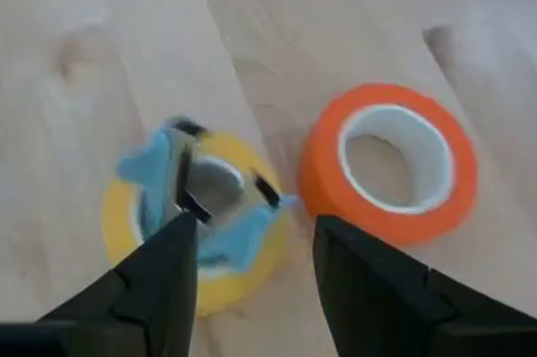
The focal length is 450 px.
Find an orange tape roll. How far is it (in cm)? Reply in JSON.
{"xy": [383, 110], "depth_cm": 17.1}
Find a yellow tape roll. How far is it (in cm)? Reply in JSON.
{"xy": [224, 284], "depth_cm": 14.0}
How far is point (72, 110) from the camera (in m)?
0.188
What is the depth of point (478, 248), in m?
0.175
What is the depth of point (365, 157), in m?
0.188
